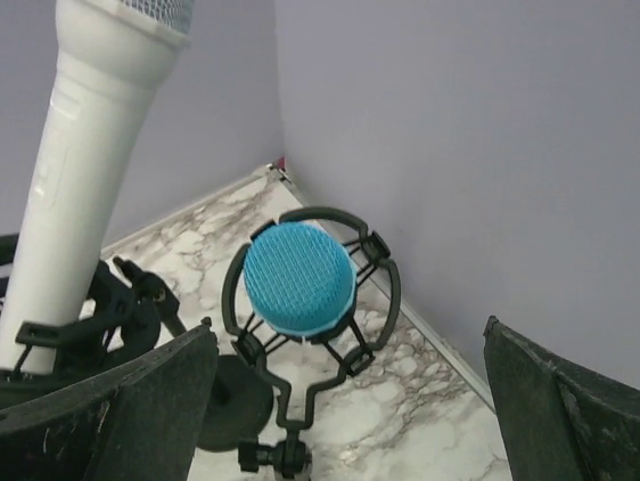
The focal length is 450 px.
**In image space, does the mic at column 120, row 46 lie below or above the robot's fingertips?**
above

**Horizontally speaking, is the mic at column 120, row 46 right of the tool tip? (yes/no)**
no

